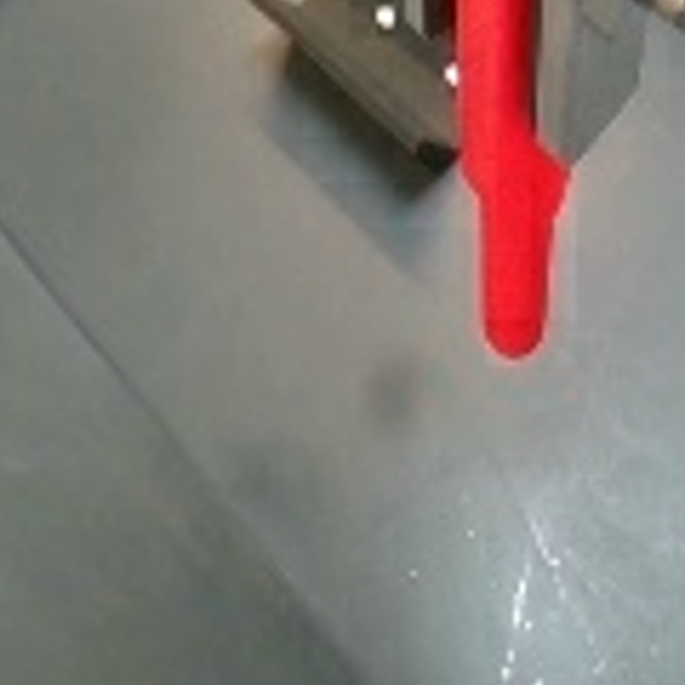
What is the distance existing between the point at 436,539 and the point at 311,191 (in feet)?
0.504

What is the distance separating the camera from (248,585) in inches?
14.41

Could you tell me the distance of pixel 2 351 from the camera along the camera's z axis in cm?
39.8

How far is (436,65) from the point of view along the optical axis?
1.555ft

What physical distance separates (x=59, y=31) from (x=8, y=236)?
106mm

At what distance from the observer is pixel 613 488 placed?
382mm

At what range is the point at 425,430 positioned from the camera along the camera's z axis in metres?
0.403

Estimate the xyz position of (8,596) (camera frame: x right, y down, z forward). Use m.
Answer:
(-0.107, 0.061, 0.314)

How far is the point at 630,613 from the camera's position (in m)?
0.361

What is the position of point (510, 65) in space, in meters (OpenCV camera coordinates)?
(0.026, -0.033, 0.136)

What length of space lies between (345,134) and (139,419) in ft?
0.502

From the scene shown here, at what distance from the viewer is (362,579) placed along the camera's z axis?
1.254ft

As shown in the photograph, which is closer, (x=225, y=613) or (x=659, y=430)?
(x=225, y=613)

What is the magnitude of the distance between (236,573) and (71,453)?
0.245 feet

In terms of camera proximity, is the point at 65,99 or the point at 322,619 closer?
the point at 322,619

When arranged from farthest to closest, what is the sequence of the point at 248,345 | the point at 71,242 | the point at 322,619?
the point at 71,242
the point at 248,345
the point at 322,619

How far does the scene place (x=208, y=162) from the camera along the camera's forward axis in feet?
1.558

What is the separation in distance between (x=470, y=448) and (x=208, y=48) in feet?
0.767

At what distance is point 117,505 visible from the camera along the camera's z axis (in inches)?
14.41

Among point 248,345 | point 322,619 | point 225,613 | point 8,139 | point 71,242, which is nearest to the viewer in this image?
point 225,613

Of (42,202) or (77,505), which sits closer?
(77,505)

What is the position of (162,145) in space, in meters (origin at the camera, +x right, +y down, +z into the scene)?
(-0.093, -0.079, 0.482)
